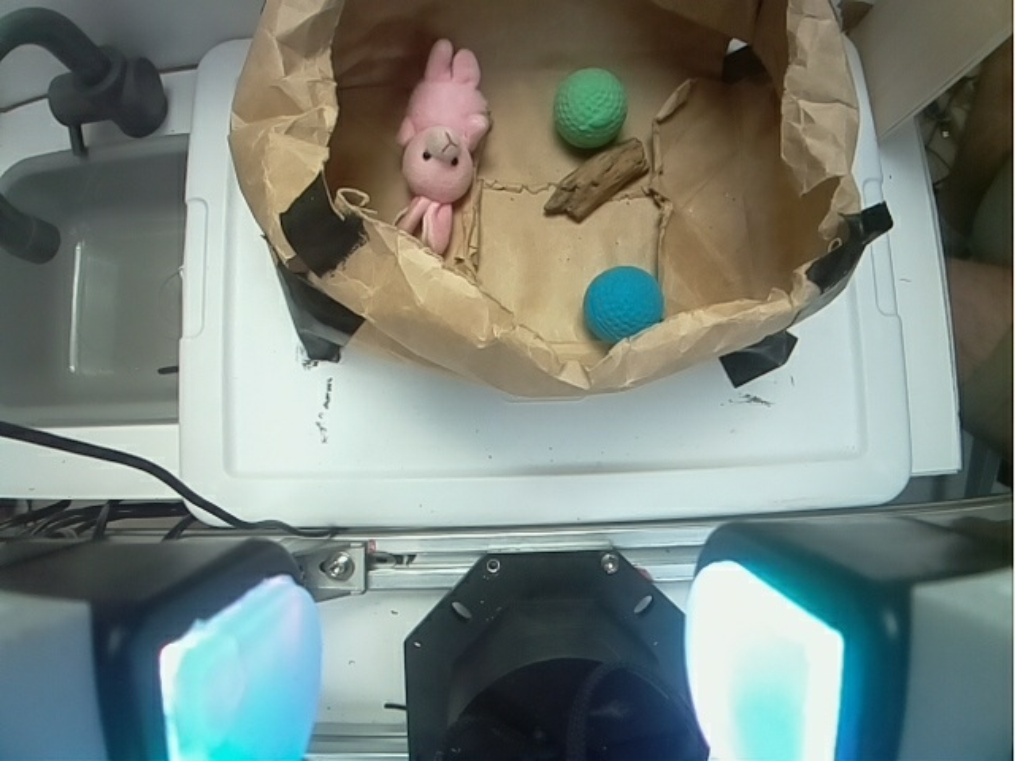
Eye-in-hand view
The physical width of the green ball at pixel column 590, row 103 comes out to 3.8 centimetres.
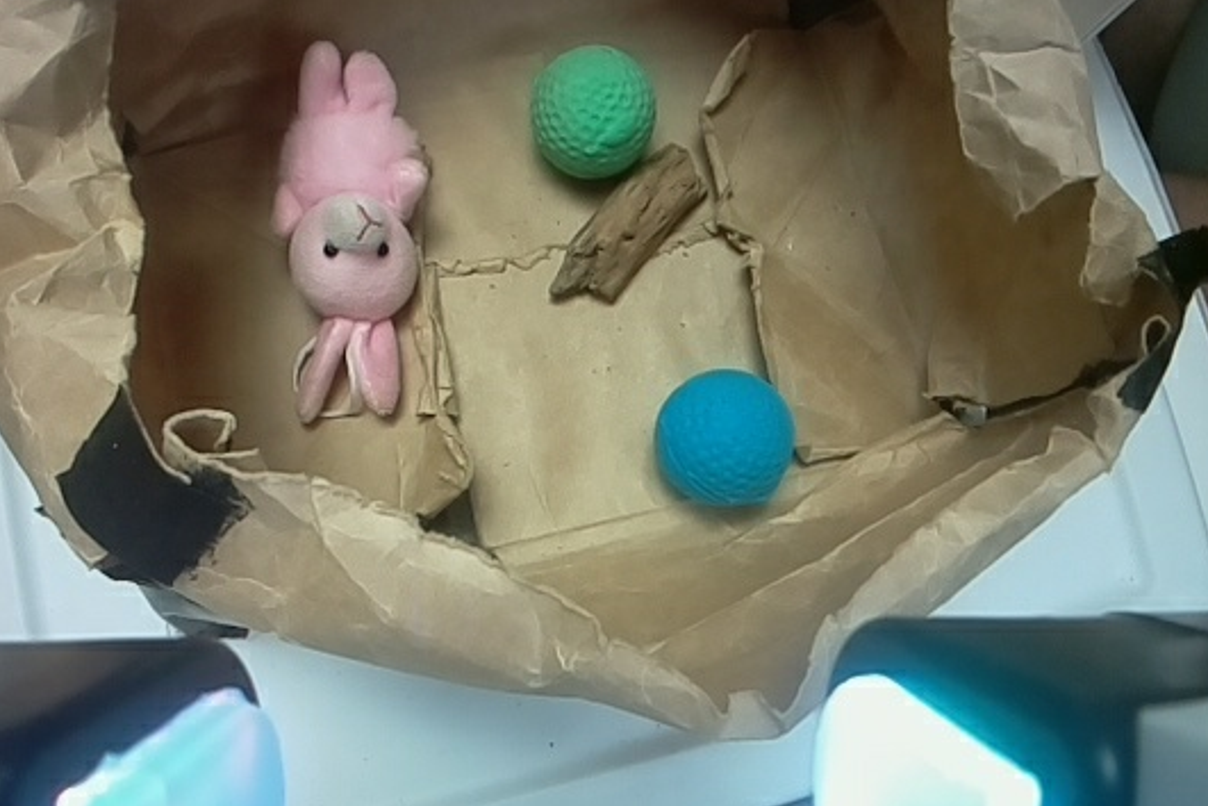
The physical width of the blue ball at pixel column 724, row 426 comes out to 3.9 centimetres.
